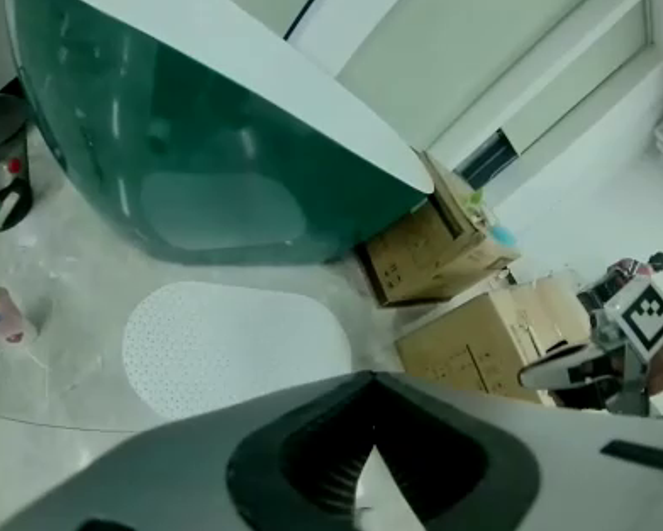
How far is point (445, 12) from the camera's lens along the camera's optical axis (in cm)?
80.6

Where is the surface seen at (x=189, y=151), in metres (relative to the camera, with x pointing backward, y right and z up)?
(-0.387, -0.242, 0.183)

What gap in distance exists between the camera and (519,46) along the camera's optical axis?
941mm

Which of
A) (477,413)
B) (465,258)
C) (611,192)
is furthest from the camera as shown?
(611,192)

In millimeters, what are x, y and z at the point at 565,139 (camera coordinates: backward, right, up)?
(-1495, 1972, 1059)

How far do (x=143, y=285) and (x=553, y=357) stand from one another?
2.981ft

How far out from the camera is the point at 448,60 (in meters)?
1.03

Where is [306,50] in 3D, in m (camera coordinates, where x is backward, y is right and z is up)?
(-0.817, -0.128, 0.832)

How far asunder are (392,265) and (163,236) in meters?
0.88

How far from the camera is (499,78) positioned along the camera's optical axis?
1136 mm

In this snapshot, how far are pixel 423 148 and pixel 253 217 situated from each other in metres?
1.41

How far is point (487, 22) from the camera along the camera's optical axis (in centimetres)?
83.7

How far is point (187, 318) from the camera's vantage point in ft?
2.31

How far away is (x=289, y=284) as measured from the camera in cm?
98.6

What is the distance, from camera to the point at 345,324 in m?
1.04

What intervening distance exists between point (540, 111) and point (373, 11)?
66.35 inches

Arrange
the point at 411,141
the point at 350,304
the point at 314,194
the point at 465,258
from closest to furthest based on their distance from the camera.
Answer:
the point at 314,194
the point at 465,258
the point at 350,304
the point at 411,141

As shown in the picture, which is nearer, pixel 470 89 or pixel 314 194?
pixel 314 194

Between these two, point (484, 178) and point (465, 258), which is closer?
point (465, 258)

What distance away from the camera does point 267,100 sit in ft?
1.12

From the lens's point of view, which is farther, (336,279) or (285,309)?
(336,279)

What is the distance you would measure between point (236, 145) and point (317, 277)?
741 millimetres

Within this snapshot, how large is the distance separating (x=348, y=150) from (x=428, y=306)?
122.6cm
